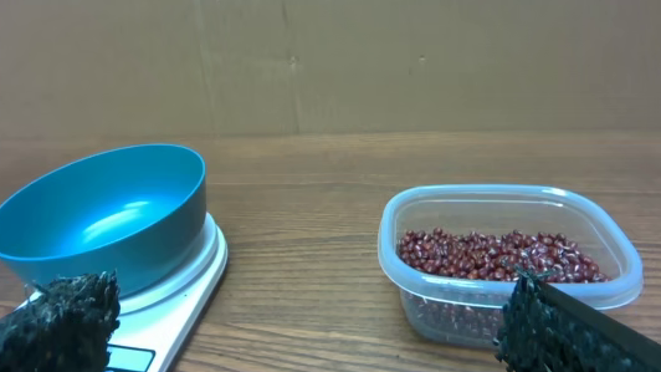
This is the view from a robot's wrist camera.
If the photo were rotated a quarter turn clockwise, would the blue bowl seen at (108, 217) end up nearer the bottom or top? top
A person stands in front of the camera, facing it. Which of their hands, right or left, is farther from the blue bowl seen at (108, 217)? left
